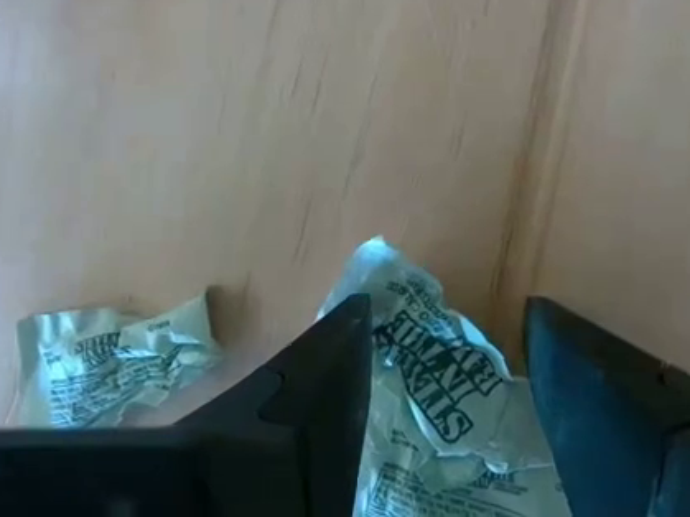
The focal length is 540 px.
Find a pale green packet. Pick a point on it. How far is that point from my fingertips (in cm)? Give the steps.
Where the fingertips would meet: pixel (451, 318), depth ≈ 11.0 cm
Pale green packet: pixel (106, 359), depth ≈ 11.5 cm
Forward = object depth − fingertip depth = 11.5 − 11.0 = 0.5 cm
Right of the fingertips ≈ -7.4 cm
Down from the fingertips ≈ 1.0 cm
Distance = √(forward² + right² + down²) = √(0.5² + (-7.4)² + 1.0²) = 7.5 cm
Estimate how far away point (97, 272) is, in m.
0.122
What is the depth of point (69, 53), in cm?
12.1
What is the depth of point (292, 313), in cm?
11.5
